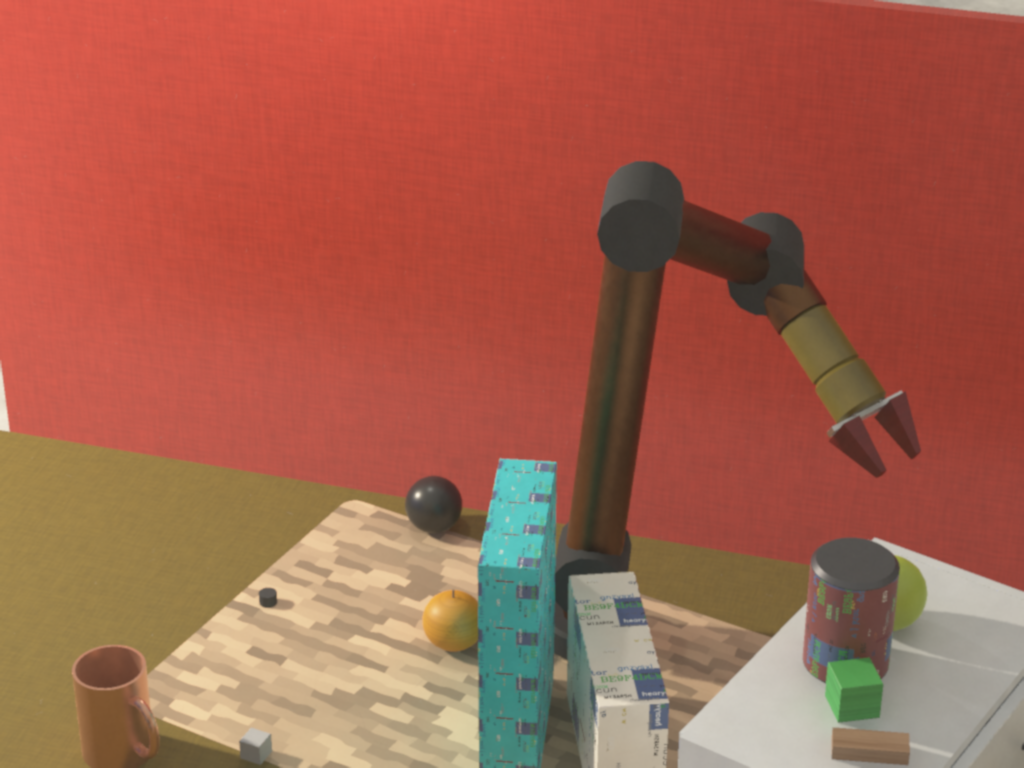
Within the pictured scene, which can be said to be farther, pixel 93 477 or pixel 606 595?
pixel 93 477

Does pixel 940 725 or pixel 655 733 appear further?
pixel 655 733

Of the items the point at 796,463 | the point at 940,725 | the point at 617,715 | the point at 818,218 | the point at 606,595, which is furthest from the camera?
the point at 796,463

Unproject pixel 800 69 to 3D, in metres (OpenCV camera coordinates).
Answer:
(0.317, -0.346, 2.511)

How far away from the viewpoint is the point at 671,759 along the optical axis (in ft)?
7.561

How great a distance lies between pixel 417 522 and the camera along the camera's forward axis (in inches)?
103.08

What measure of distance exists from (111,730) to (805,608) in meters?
0.709

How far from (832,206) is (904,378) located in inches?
9.14

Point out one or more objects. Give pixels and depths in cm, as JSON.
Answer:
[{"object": "ball", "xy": [433, 504], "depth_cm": 260.5}, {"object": "cube", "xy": [255, 746], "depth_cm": 228.5}]

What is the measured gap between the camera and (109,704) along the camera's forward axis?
2.240 metres

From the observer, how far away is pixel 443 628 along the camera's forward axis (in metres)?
2.420

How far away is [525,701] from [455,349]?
2.362 ft

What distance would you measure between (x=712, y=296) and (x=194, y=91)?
26.32 inches

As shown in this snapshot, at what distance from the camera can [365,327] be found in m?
2.846

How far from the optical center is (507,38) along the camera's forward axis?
8.507 ft

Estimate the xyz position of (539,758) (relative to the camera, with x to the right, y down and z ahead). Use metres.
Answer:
(0.027, 0.372, 2.269)

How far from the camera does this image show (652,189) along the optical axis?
217.5 centimetres

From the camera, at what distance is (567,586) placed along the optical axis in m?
2.394
